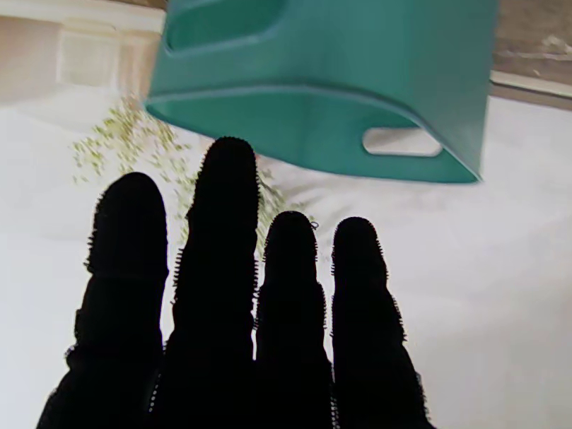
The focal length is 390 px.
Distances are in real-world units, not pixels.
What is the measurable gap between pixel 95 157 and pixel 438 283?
485mm

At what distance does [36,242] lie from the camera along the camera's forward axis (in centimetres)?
48.6

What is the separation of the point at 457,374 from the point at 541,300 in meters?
0.159

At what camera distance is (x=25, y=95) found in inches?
19.11

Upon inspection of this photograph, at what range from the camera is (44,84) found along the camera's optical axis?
48.6cm

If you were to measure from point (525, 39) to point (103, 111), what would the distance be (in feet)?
1.571

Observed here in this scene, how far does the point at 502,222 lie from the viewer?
0.541 metres

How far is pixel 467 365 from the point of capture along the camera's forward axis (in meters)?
0.533

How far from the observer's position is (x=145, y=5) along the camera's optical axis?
0.412 m

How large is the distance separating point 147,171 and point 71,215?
11.0 centimetres

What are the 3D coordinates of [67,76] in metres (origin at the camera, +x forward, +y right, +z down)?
(0.486, -0.275, -0.174)

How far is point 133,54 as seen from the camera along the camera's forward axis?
489mm

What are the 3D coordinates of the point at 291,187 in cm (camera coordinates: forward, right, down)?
(51.2, 0.7, -3.6)

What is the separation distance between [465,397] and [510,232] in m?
0.238

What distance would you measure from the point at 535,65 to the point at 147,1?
418mm

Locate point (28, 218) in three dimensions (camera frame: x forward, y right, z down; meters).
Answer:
(0.485, -0.323, 0.004)

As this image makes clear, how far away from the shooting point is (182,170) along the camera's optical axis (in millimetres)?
499

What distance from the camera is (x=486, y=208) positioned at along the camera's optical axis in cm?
54.0
